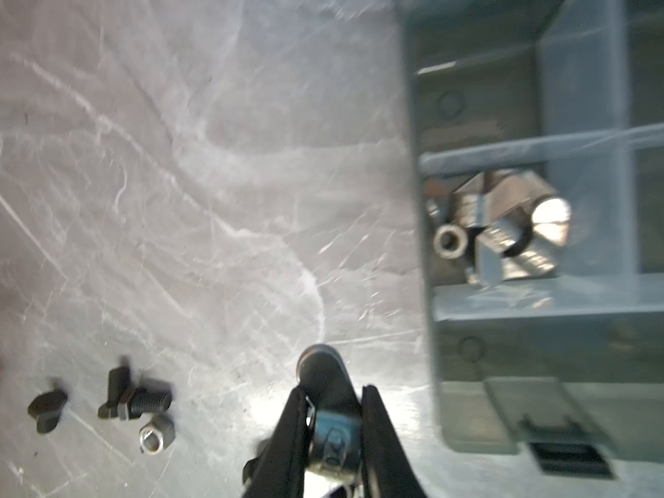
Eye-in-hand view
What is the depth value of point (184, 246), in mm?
222 mm
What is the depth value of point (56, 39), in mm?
236 mm
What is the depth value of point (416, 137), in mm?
171 mm
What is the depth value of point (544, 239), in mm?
141 mm
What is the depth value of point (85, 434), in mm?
266 mm
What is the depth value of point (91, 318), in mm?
252 mm
